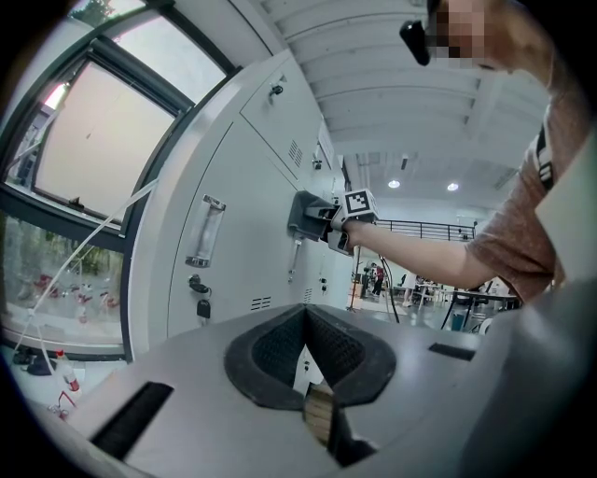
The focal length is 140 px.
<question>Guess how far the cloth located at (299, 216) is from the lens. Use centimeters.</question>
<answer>Maybe 40.8 cm.</answer>
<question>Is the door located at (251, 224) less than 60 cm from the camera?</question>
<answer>Yep</answer>
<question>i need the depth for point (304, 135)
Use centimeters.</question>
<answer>It's about 42.9 cm away.</answer>
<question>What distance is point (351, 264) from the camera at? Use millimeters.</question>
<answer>Approximately 1220 mm.</answer>
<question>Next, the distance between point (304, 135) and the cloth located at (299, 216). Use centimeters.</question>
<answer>Around 29.5 cm, point to point.</answer>
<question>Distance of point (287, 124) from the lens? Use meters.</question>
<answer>Roughly 0.340 m.</answer>
